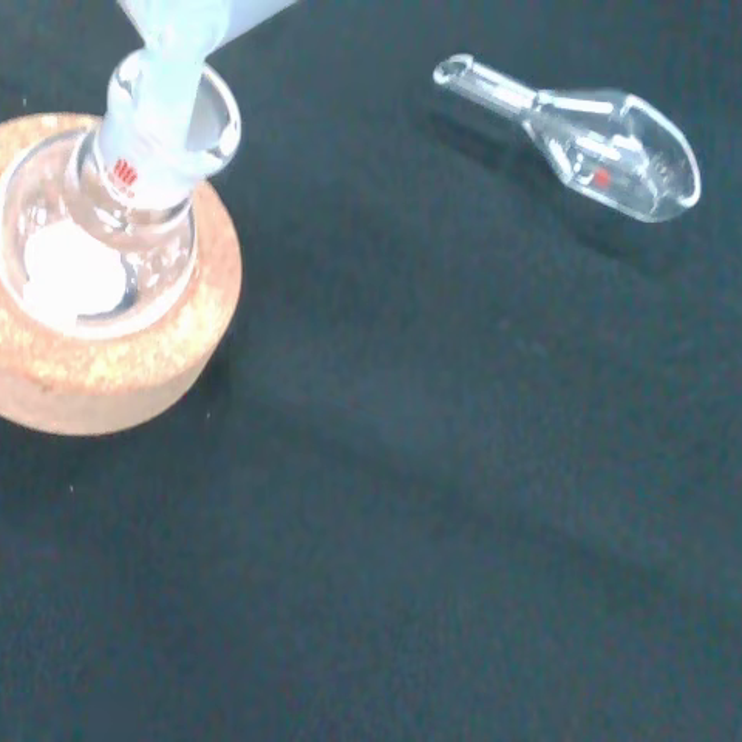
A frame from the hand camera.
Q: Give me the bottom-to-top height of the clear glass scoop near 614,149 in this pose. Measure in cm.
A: As it sits, the clear glass scoop near 614,149 is 2.1 centimeters tall.
